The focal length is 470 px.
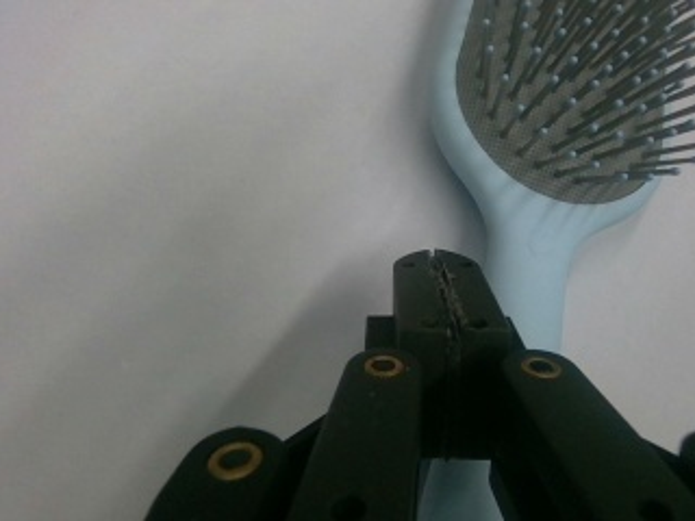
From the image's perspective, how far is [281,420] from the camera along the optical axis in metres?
0.11

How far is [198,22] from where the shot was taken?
0.463 ft

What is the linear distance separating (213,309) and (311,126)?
0.186ft

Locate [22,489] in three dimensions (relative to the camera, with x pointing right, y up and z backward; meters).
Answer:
(-0.066, -0.047, -0.101)

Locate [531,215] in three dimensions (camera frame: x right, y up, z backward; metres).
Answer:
(0.038, 0.009, -0.093)

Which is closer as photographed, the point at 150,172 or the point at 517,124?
the point at 517,124

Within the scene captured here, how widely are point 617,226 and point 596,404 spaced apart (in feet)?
0.30

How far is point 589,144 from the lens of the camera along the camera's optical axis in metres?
0.09

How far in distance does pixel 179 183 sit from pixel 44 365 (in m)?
0.05

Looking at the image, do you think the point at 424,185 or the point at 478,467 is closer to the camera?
the point at 478,467

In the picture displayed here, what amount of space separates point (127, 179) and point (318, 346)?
65mm

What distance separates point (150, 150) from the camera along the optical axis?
127mm

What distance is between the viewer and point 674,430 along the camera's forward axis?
113 millimetres

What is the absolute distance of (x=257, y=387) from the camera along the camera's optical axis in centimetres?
11.1

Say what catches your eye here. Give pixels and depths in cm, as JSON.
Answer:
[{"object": "pale blue hairbrush", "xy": [572, 153], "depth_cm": 9.4}]

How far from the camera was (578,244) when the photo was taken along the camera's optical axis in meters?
0.10

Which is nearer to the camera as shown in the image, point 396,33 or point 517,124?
point 517,124

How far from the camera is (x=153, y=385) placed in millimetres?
109
